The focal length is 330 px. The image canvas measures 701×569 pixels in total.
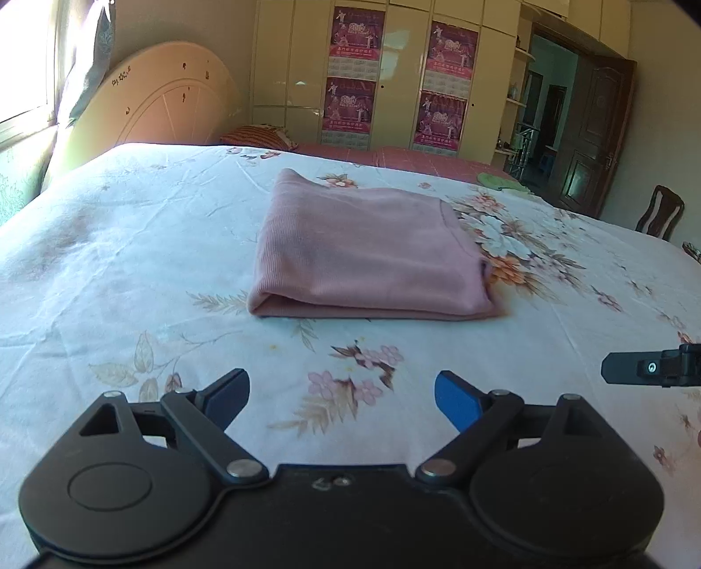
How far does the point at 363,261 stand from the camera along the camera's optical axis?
314 millimetres

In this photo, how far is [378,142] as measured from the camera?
2496 millimetres

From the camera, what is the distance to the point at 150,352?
0.223 m

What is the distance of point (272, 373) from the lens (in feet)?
0.747

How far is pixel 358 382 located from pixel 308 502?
186 mm

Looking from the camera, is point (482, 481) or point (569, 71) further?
point (569, 71)

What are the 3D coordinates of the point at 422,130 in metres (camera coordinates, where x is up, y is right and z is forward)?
(1.252, 0.580, 2.425)

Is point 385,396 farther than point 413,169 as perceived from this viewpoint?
No

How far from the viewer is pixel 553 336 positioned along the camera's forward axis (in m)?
0.300

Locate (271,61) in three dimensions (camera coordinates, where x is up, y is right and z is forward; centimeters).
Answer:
(173.6, -59.6, 207.6)

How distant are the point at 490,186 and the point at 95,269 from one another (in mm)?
1698

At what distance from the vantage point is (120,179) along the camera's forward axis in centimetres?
45.0

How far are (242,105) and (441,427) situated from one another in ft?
8.029

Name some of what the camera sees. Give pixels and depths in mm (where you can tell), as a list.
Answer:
- flowered bedsheet (130, 262): 312 mm
- rounded headboard (170, 103): 1122 mm
- dark door (594, 138): 2394 mm
- chair (661, 213)
- pink knitted garment (365, 253): 324 mm
- striped pillow (263, 136): 1689 mm

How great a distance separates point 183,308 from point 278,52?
2563 mm

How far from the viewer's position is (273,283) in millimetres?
266

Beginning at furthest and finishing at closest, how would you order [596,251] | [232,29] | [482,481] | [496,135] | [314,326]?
[496,135], [232,29], [596,251], [314,326], [482,481]

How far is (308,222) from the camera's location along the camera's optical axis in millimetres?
333
